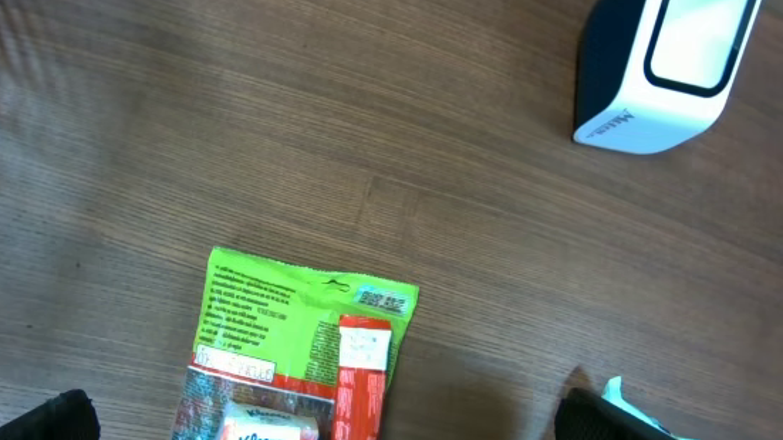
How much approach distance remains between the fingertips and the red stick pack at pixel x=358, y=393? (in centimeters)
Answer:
approx. 14cm
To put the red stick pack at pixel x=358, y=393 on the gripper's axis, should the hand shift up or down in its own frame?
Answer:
down
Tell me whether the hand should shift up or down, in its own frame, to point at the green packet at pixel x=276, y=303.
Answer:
down
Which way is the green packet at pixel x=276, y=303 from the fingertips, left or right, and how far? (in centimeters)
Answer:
left by 3cm
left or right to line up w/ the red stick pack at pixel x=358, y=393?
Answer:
right
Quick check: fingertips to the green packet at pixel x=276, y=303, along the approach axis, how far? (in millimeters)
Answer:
approx. 173mm
